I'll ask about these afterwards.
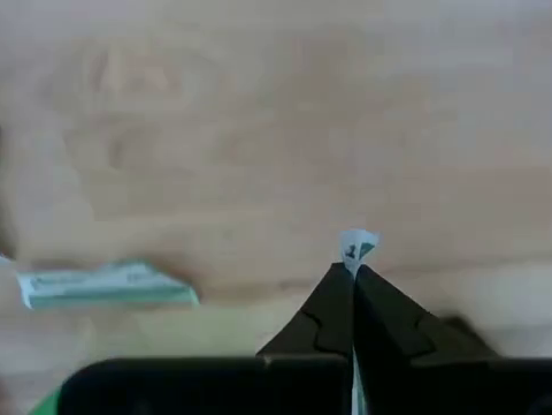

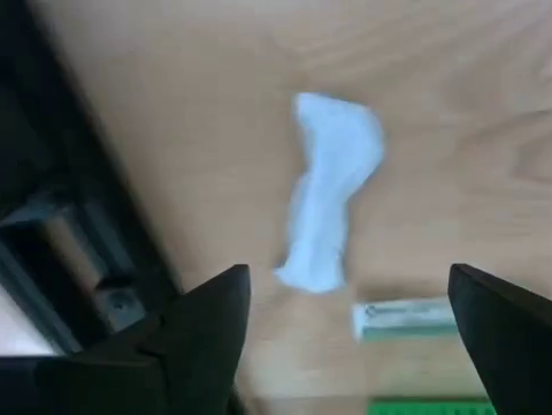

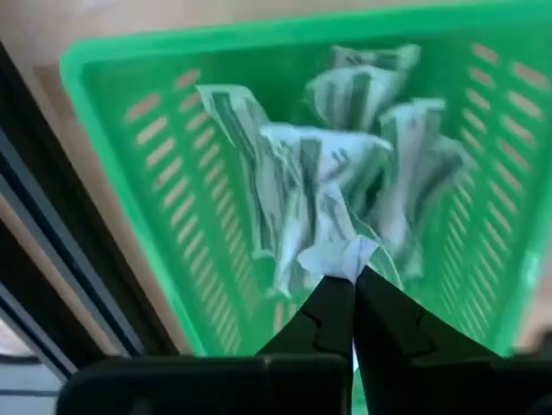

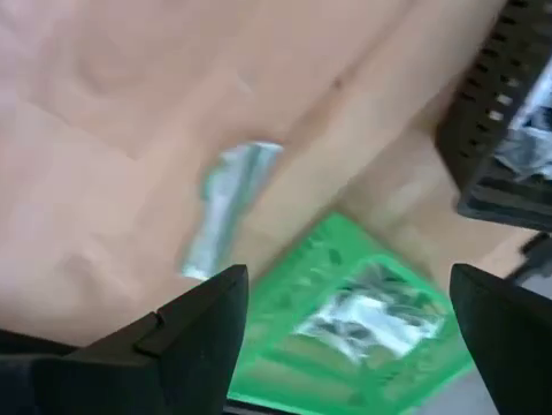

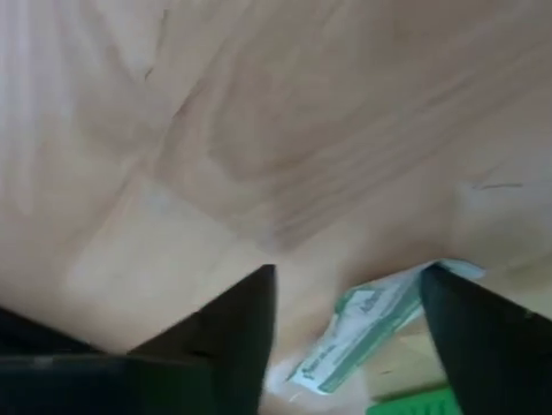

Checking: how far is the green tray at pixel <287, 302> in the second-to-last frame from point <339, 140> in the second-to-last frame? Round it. 8 centimeters
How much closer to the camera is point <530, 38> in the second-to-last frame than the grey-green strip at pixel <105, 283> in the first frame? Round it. 6 centimeters
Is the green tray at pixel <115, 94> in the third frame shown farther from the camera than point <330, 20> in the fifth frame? yes
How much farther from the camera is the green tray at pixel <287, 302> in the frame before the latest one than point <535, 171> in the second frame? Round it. 6 centimeters
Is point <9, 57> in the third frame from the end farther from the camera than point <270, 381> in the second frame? no
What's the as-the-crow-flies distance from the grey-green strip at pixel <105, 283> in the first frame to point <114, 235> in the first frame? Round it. 3 centimeters
